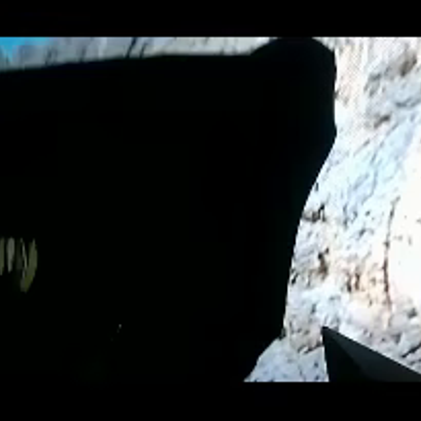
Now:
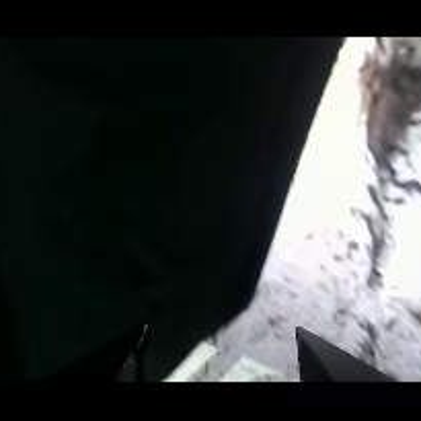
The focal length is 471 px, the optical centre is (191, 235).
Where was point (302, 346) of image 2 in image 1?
on the gripper
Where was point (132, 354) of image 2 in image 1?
on the gripper
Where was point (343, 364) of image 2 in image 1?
on the gripper
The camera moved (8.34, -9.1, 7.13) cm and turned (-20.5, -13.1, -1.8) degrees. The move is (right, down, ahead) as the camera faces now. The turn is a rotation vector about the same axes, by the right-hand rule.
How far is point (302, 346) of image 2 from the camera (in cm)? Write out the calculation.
Same point in image 1: it moves with the camera, so can't triangulate
Depth ≈ 17.9 cm
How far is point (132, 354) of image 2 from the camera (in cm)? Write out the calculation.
Same point in image 1: it moves with the camera, so can't triangulate
Depth ≈ 16.7 cm
